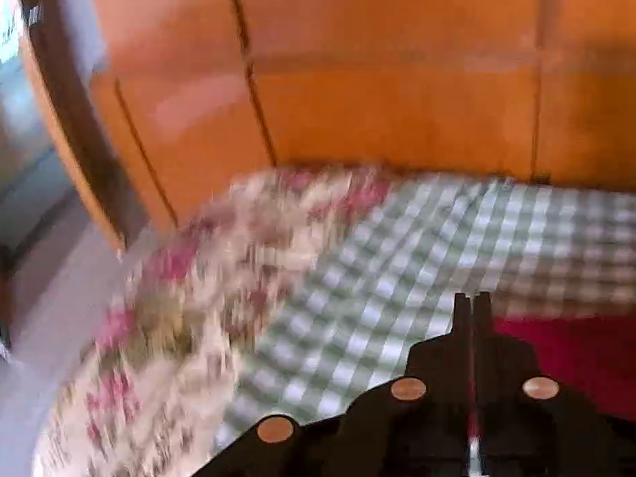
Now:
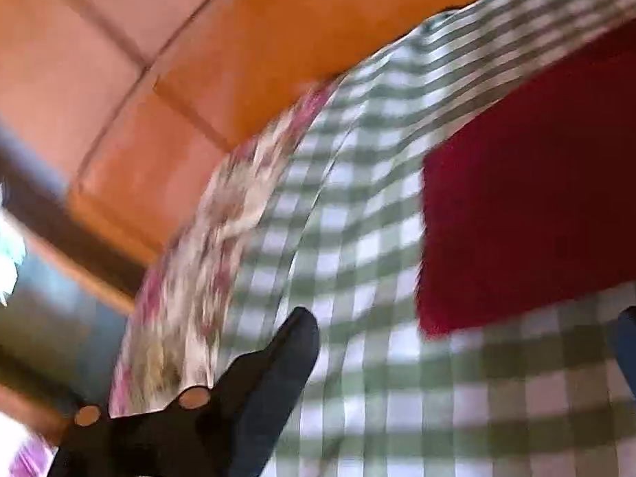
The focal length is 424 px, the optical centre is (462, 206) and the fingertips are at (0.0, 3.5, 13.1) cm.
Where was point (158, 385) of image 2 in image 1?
[168, 345]
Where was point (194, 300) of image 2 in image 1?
[224, 296]
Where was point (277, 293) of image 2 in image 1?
[309, 341]
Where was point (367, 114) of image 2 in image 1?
[418, 246]
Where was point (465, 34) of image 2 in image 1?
[508, 218]
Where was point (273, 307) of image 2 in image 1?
[302, 350]
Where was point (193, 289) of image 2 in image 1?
[225, 285]
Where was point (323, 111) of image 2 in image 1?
[380, 209]
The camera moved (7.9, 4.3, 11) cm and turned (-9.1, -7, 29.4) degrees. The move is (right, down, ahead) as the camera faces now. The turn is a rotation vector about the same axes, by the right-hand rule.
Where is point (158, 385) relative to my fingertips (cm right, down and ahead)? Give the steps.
In image 1: (168, 345)
Lens distortion: too large to triangulate
Estimated depth ≈ 22.4 cm
Right of the camera ≈ -21.7 cm
Down from the camera ≈ 12.8 cm
Offset = (right, down, depth) - fingertips = (-21.7, 12.8, 22.4) - (0.0, 3.5, 13.1) = (-21.7, 9.3, 9.3) cm
If I closed now, would that point be between the fingertips? no
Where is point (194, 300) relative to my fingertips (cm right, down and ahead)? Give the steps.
In image 1: (224, 296)
Lens distortion: too large to triangulate
Estimated depth ≈ 26.3 cm
Right of the camera ≈ -19.9 cm
Down from the camera ≈ 7.0 cm
Offset = (right, down, depth) - fingertips = (-19.9, 7.0, 26.3) - (0.0, 3.5, 13.1) = (-19.9, 3.5, 13.2) cm
If I closed now, would that point be between the fingertips? no
